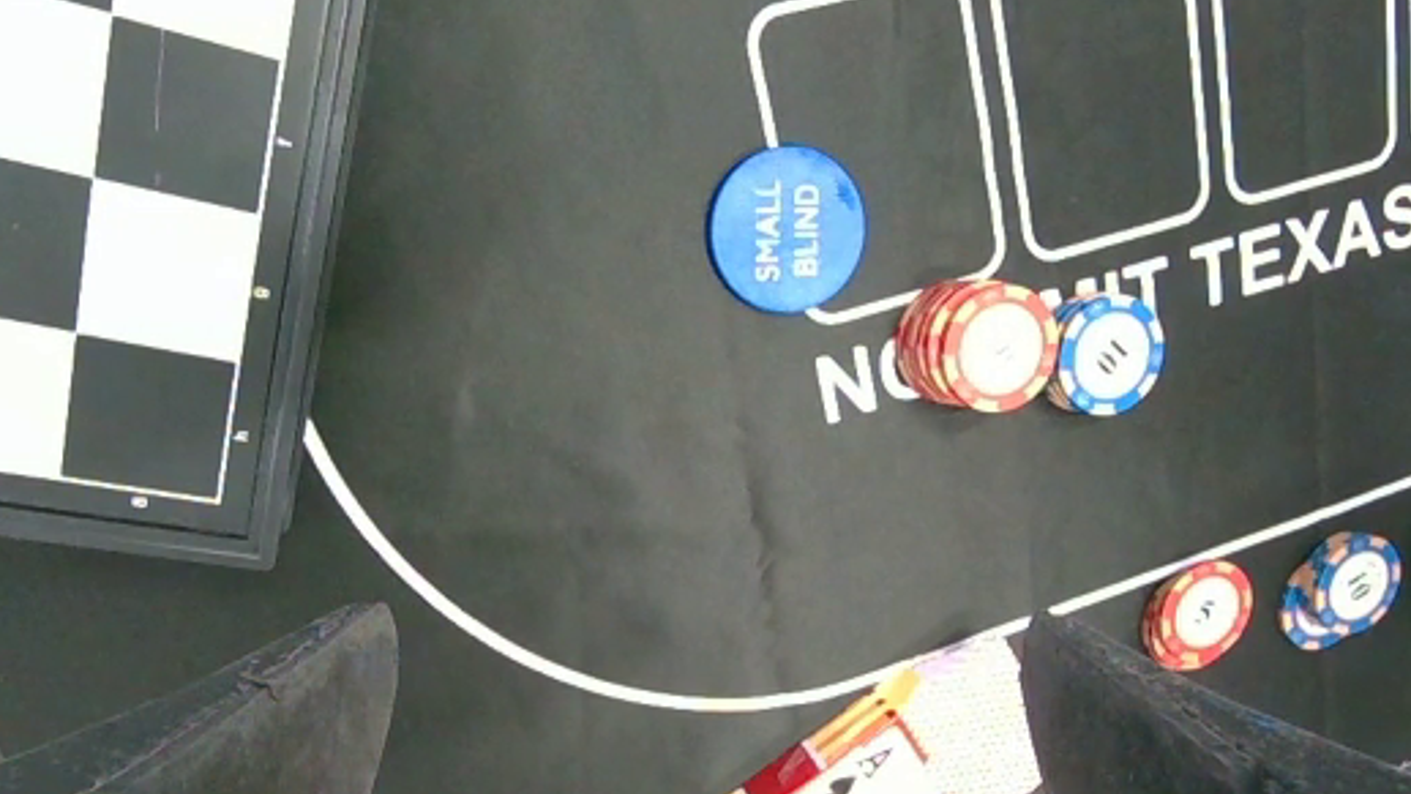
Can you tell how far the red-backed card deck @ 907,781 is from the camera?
36.6cm
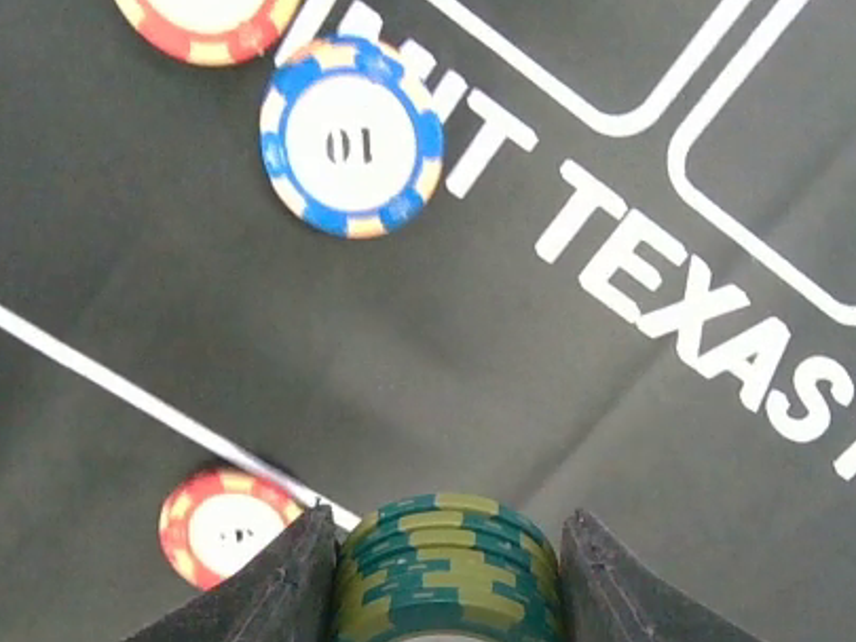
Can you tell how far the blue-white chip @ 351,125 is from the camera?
17.9cm
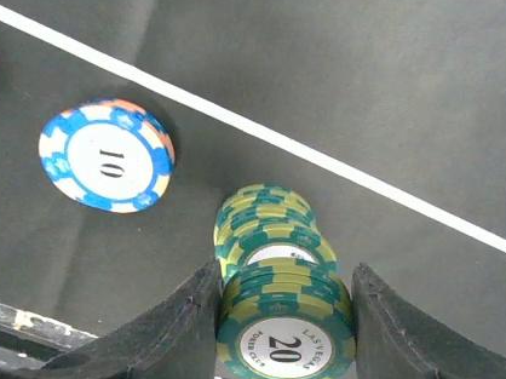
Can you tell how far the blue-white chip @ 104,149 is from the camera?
15.8cm
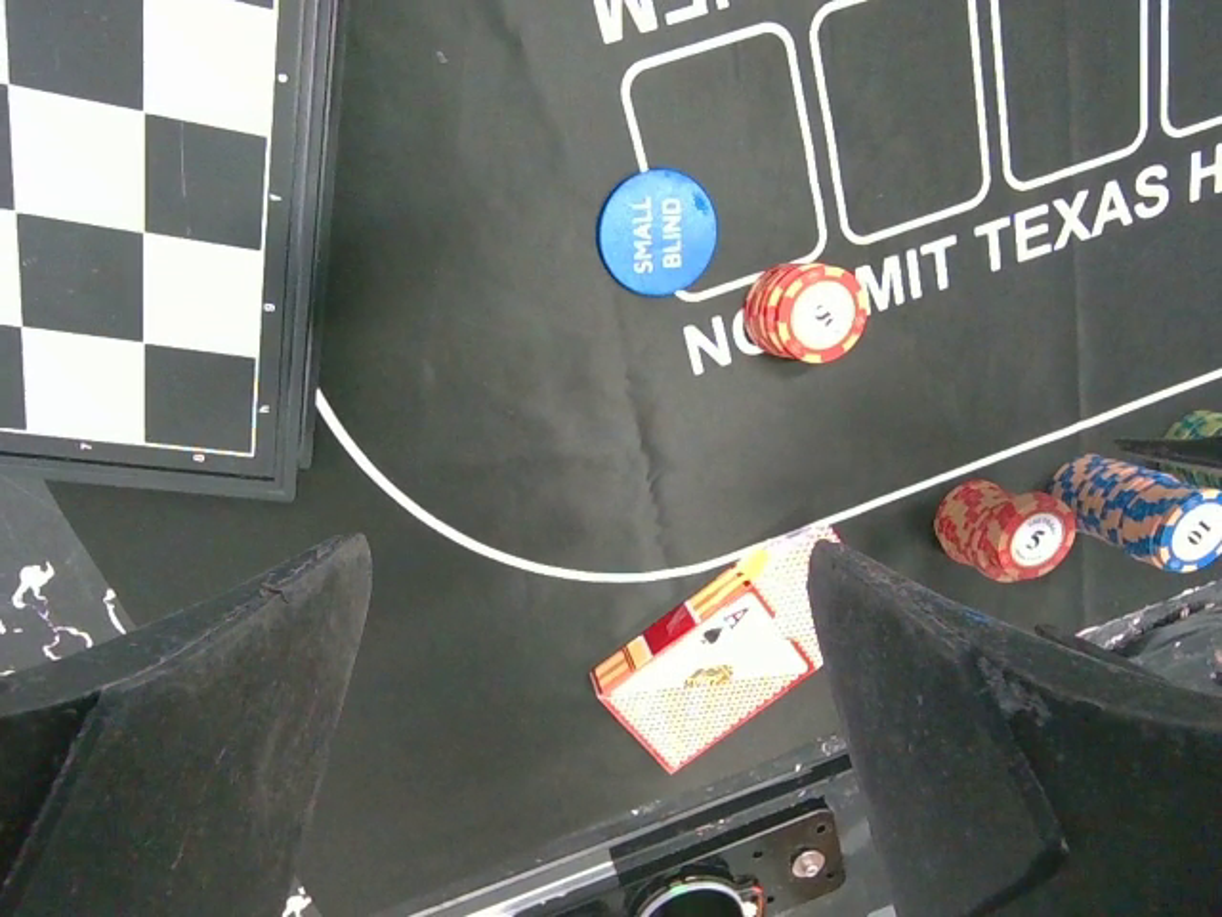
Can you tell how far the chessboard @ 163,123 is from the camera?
22.7cm
